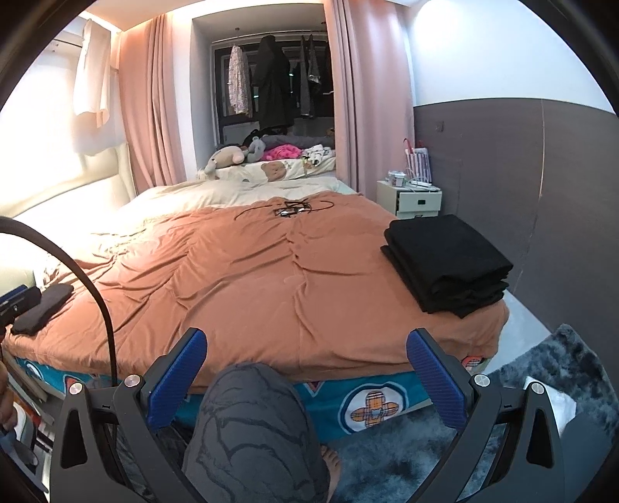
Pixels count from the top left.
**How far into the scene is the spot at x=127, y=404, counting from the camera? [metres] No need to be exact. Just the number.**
0.06

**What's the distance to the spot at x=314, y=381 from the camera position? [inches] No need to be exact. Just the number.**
14

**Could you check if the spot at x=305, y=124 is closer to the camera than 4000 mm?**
Yes

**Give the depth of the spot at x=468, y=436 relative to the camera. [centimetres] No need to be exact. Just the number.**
5

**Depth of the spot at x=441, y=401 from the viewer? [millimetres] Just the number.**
77

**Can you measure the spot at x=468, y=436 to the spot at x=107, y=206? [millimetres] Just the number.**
1808

